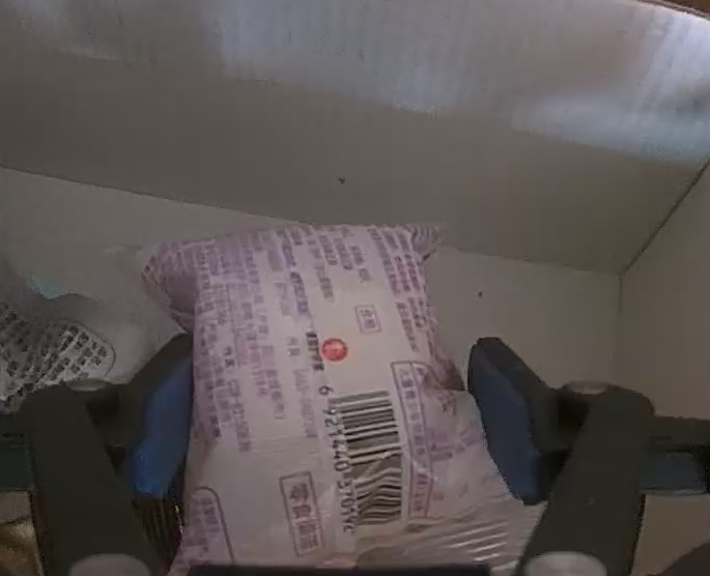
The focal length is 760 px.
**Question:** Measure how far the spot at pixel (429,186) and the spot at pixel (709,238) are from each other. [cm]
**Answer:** 7.7

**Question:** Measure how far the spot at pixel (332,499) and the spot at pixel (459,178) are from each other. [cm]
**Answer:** 11.0

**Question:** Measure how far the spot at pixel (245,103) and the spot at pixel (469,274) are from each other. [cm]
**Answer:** 8.6

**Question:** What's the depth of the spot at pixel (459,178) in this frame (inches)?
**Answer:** 8.0

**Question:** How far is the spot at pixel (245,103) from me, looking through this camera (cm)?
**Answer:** 18.9

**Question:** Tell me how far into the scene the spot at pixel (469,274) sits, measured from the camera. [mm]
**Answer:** 232

